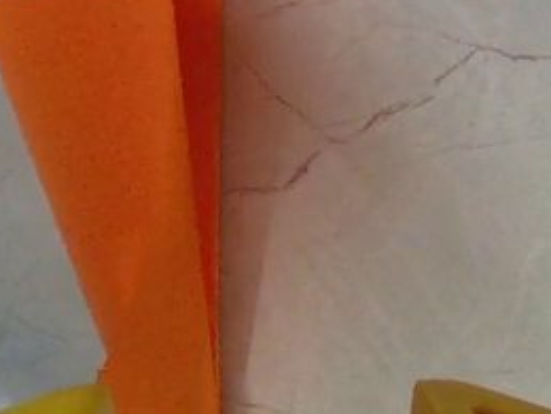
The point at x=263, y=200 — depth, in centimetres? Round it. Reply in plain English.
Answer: Seen from the camera, the point at x=263, y=200 lies at a depth of 17 centimetres.
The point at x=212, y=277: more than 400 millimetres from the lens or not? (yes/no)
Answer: no
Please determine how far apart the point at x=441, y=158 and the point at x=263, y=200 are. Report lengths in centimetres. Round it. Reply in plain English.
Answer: The straight-line distance between the point at x=441, y=158 and the point at x=263, y=200 is 4 centimetres.
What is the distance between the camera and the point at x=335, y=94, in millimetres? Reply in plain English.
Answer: The z-distance from the camera to the point at x=335, y=94 is 153 millimetres.
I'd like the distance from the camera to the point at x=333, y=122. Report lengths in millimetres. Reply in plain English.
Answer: From where the picture was taken, the point at x=333, y=122 is about 155 millimetres away.
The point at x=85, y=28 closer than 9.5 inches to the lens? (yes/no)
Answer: yes
